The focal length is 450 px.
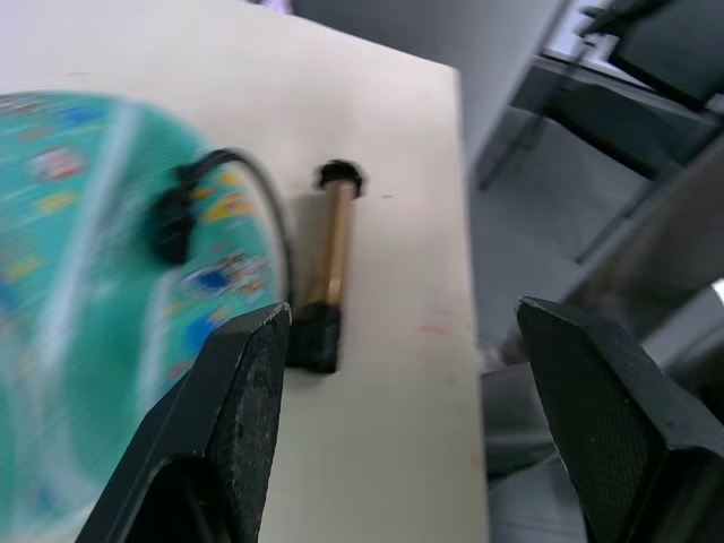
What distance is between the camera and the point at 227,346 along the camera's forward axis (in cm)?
7.1

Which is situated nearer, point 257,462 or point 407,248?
point 257,462

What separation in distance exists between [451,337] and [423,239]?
9.9 centimetres

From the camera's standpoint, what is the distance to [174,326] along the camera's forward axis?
17.5 cm

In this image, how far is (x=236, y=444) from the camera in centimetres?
6.4

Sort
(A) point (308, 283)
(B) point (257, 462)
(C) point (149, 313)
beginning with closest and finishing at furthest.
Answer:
(B) point (257, 462), (C) point (149, 313), (A) point (308, 283)

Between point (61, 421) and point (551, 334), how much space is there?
137 millimetres

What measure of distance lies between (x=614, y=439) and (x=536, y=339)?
3.1cm

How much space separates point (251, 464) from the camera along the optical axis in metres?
0.07

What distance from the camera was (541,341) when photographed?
92mm

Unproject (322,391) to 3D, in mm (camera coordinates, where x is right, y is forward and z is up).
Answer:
(-23, 275, -75)

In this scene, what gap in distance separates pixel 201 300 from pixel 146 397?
0.05 m

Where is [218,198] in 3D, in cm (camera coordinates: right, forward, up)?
(-7.1, 22.6, 3.6)

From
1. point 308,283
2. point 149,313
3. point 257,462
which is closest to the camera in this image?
point 257,462

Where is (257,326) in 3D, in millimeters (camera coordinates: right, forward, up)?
(-18, 78, -10)

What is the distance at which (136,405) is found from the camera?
149 mm

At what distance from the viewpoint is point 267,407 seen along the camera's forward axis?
3.10 inches

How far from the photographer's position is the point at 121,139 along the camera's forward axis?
18.1 centimetres

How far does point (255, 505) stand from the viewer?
69 millimetres

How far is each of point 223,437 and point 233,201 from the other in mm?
186

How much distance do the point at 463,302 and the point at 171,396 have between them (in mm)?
313

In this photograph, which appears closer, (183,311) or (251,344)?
(251,344)
